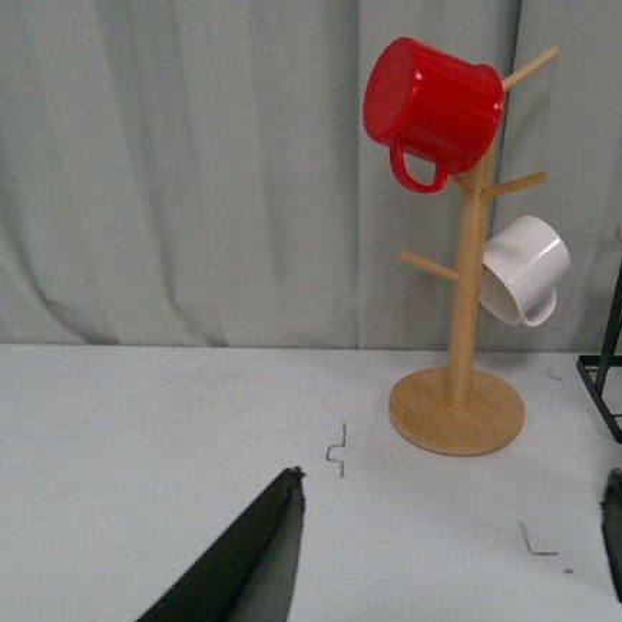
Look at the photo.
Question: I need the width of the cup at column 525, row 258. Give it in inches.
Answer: 2.6 in

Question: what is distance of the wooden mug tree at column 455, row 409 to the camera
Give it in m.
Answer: 0.521 m

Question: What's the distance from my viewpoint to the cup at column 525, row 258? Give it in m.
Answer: 0.458 m

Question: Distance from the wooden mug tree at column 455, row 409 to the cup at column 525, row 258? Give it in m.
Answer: 0.149 m

